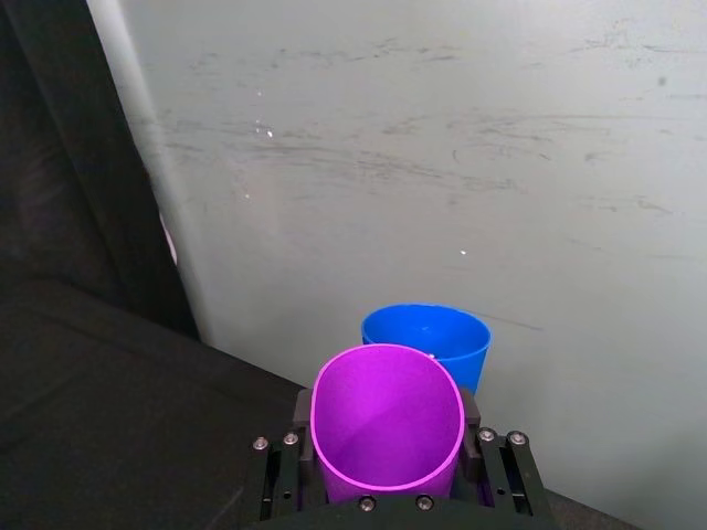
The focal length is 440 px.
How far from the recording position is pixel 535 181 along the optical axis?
0.480 m

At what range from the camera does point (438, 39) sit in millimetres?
472

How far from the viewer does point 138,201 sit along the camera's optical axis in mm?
810

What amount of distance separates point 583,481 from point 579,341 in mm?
251

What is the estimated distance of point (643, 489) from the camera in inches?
22.88

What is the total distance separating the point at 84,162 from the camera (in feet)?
2.325

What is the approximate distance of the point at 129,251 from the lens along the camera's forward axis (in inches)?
31.73

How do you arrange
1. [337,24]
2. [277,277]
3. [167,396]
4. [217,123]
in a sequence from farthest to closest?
[277,277] > [217,123] > [337,24] > [167,396]

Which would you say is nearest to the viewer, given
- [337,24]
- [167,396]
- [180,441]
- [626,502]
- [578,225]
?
[180,441]

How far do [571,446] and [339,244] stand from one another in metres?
0.452

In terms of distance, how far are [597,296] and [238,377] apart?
41.2 centimetres

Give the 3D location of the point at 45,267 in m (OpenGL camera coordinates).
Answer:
(-0.507, -0.003, -0.711)

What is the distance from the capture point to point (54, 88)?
65.0cm

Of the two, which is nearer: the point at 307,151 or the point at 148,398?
the point at 148,398

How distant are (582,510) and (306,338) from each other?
62.6 centimetres

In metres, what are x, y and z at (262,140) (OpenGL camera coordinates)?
(-0.144, 0.200, -0.694)

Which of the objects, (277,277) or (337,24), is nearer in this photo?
(337,24)

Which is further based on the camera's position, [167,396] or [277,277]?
[277,277]

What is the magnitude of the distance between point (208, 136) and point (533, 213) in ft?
1.841

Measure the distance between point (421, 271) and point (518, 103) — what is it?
0.855 feet

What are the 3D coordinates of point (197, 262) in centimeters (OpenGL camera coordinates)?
(-35.2, 0.8, -98.3)

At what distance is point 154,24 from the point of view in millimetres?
716

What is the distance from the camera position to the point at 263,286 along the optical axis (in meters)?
0.876
